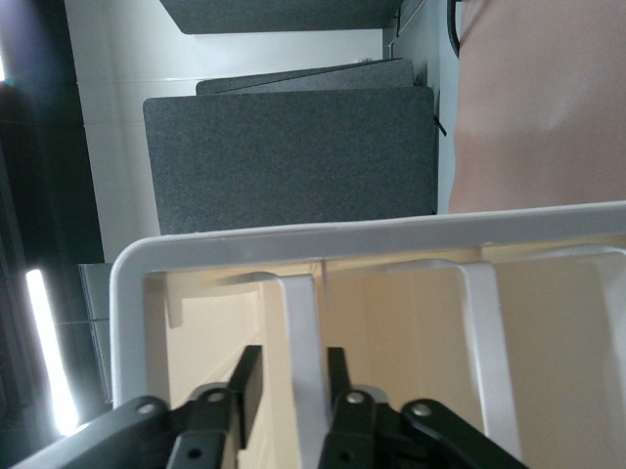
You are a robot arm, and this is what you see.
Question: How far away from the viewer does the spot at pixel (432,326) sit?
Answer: Around 17.9 cm.

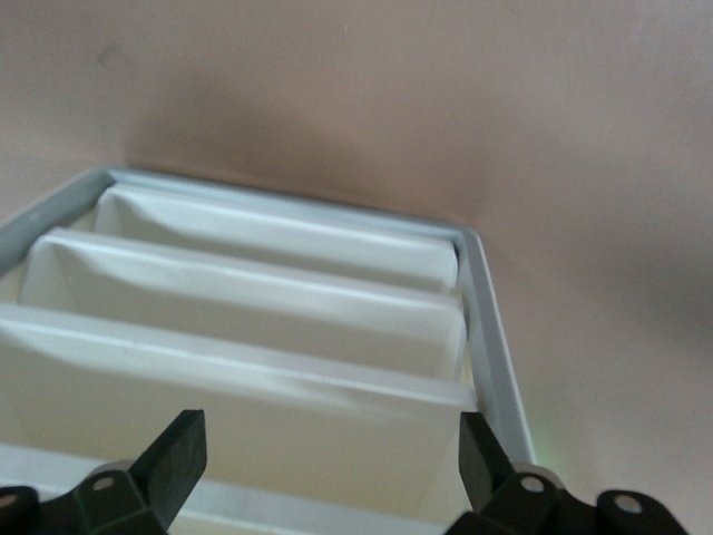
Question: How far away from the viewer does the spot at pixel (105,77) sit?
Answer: Around 28.6 cm.

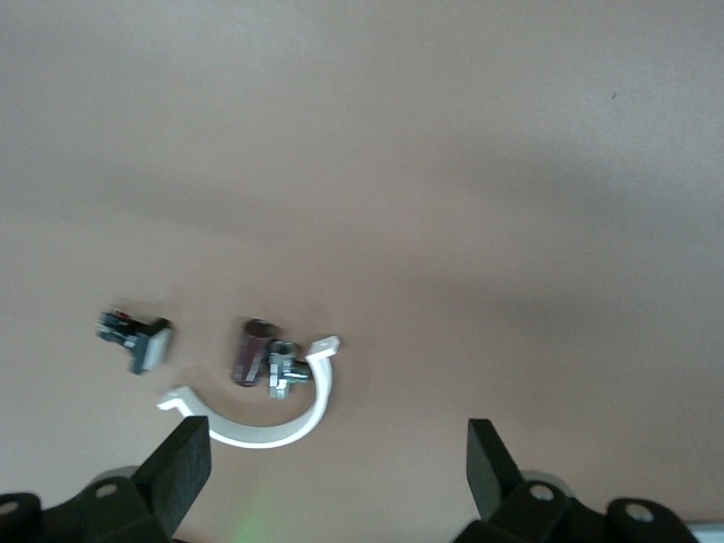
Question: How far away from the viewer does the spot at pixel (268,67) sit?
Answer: Around 33.5 cm.

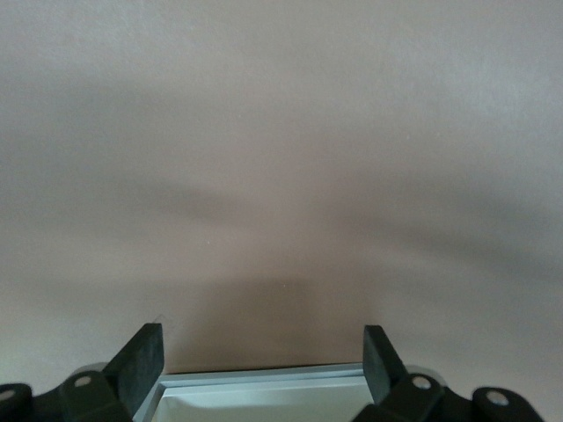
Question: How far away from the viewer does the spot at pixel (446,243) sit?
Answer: Around 36.3 cm.

